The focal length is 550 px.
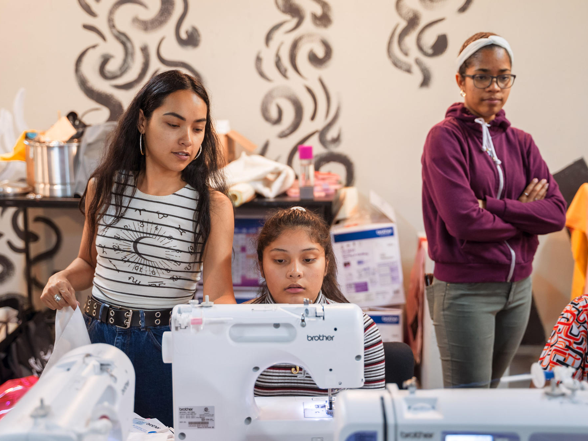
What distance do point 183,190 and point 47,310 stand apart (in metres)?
2.10

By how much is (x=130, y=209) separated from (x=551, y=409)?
1055 millimetres

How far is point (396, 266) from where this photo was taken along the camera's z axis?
273cm

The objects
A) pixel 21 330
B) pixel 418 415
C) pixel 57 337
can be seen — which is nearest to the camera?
pixel 418 415

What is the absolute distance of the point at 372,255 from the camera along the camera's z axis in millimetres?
2726

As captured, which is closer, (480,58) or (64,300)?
(64,300)

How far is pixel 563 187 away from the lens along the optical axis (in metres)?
3.08

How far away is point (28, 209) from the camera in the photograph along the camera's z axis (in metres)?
3.36

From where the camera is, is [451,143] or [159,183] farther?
[451,143]

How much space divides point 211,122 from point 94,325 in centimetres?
64

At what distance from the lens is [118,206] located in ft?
4.71

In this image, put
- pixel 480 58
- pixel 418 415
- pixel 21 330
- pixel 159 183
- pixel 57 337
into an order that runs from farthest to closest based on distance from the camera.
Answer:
pixel 21 330, pixel 480 58, pixel 159 183, pixel 57 337, pixel 418 415

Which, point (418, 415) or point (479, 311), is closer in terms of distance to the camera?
point (418, 415)

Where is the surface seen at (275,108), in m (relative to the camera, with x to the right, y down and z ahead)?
(-0.10, -0.64, 3.14)

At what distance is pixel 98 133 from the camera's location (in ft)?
9.19

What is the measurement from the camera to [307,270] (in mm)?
1464

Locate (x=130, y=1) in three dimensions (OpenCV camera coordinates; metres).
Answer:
(-0.93, -1.25, 3.10)

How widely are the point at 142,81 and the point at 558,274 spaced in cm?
262

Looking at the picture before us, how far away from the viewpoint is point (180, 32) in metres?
3.11

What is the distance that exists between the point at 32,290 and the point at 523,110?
10.2 ft

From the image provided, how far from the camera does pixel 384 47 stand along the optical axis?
9.98 feet

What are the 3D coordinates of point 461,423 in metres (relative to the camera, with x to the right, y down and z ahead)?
(0.25, 0.30, 0.82)

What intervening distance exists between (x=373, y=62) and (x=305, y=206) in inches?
37.1
